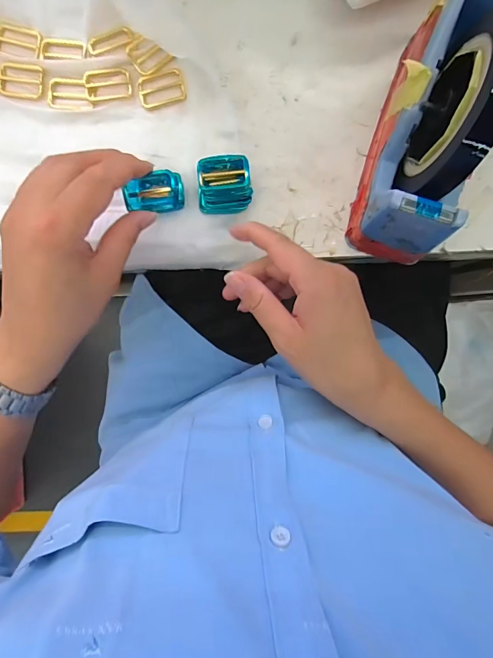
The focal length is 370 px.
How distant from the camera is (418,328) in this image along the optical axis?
0.513m

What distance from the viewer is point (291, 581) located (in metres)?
0.183

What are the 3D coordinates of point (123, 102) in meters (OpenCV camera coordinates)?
(-0.118, -0.217, 0.358)

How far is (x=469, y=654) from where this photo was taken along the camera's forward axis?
176 mm

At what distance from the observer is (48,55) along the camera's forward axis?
1.173ft

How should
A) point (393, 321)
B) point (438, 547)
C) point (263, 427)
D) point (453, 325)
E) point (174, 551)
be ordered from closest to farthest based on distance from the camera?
1. point (174, 551)
2. point (438, 547)
3. point (263, 427)
4. point (393, 321)
5. point (453, 325)

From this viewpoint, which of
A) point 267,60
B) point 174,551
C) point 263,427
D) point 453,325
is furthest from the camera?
point 453,325

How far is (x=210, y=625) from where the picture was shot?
16.0cm

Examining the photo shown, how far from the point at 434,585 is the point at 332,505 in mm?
64

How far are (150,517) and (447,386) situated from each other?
0.825 meters

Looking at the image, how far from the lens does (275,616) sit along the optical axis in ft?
0.547

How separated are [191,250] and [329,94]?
0.199 metres

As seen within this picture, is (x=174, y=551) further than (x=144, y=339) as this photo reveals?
No

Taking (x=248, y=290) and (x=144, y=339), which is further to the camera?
(x=144, y=339)

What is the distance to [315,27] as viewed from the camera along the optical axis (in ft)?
1.152

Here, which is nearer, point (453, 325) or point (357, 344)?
point (357, 344)

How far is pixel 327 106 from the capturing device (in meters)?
0.355

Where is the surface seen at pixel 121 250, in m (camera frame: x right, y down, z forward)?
(-0.096, -0.060, 0.285)

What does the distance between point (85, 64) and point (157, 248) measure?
19.3 centimetres

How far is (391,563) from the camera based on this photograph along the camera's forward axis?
0.206 m

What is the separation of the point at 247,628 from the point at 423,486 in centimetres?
16.3

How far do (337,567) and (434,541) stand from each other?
70mm

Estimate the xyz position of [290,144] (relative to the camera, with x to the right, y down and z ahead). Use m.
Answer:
(0.042, -0.176, 0.355)
